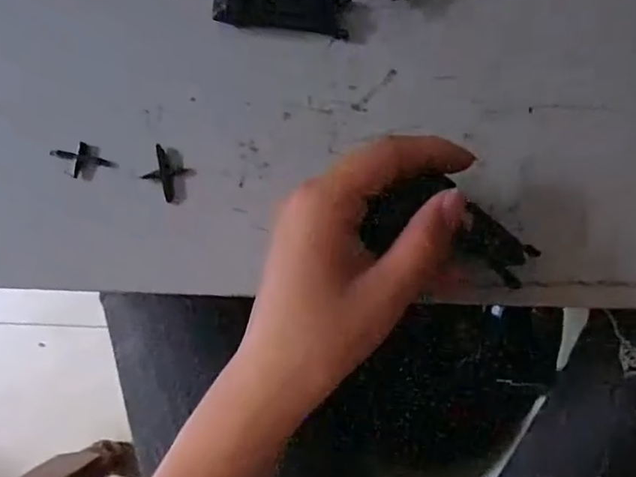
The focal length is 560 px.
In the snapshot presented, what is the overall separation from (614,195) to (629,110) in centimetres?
4.2

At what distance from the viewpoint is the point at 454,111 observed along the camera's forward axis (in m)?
0.28

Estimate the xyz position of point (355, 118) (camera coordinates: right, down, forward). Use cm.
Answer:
(1.9, -6.0, 27.8)

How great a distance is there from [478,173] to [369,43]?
8.5 centimetres

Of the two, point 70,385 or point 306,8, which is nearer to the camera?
point 306,8

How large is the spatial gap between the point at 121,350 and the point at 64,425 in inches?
27.17

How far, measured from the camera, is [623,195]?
0.26m

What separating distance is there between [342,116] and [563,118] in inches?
4.33

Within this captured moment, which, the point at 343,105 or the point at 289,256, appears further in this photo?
the point at 343,105

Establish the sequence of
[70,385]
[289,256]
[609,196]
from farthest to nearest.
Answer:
[70,385]
[609,196]
[289,256]

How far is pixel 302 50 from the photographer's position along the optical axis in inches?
11.08

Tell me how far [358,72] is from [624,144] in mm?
135

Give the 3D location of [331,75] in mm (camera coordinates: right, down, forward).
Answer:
(7, -81, 280)

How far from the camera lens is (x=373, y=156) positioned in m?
0.22

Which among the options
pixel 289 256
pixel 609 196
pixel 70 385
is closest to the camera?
pixel 289 256

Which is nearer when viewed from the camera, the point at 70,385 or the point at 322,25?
the point at 322,25

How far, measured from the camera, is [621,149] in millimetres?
266

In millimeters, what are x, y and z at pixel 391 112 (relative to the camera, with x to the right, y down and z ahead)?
(37, -63, 278)

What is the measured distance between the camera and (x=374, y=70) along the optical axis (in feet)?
0.92

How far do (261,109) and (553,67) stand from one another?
148 millimetres

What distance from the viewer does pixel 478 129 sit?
0.28m

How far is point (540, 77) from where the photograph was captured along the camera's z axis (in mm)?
276

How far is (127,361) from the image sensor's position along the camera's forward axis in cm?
44.0
